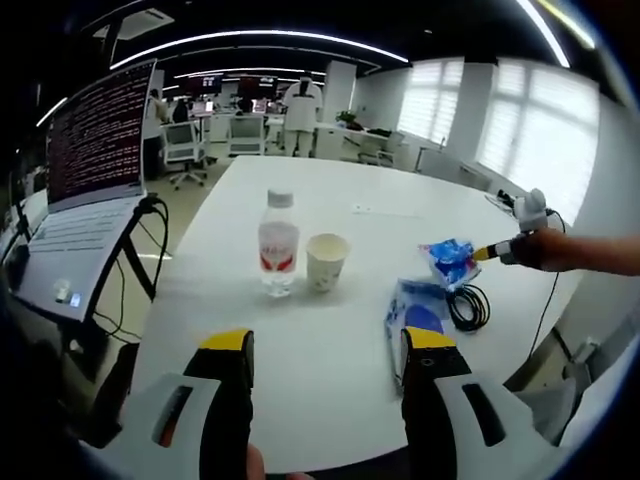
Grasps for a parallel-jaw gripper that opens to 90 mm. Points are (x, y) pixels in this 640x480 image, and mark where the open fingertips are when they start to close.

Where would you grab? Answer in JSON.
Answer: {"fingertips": [[253, 210], [302, 219]]}

